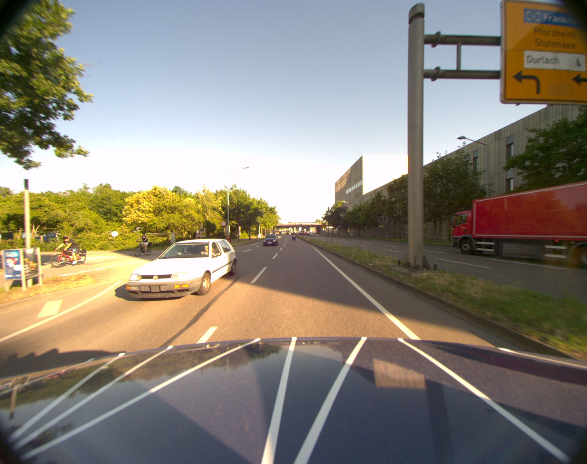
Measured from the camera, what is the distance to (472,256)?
13.2m

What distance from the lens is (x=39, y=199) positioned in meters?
23.2

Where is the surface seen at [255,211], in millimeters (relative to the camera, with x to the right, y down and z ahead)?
(-7727, -4417, 40214)

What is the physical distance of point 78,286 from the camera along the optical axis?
22.6 feet

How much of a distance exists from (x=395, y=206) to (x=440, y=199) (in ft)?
34.3

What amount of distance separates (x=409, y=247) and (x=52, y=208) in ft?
121

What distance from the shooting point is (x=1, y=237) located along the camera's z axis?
26.6 metres

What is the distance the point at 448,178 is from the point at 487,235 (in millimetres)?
14814

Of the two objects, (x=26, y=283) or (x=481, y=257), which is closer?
(x=26, y=283)

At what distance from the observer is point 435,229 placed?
35.3 m

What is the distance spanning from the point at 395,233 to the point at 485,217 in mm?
37983

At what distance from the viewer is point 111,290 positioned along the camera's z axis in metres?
6.61

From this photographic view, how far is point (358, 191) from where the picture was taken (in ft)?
241

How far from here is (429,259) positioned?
12.0 meters

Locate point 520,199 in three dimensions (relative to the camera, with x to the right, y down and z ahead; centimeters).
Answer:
(1106, -170, 1011)

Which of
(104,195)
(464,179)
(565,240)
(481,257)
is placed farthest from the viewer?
(104,195)

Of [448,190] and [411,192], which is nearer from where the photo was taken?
[411,192]

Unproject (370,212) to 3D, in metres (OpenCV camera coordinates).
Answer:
(15.81, -4.52, 42.79)

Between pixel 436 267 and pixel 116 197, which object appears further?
pixel 116 197

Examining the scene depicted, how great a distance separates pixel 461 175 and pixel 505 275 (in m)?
18.6

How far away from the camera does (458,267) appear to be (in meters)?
9.04

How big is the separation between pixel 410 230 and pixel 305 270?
4332 millimetres

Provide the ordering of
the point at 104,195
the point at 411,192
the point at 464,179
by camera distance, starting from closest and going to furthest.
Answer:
the point at 411,192 → the point at 464,179 → the point at 104,195
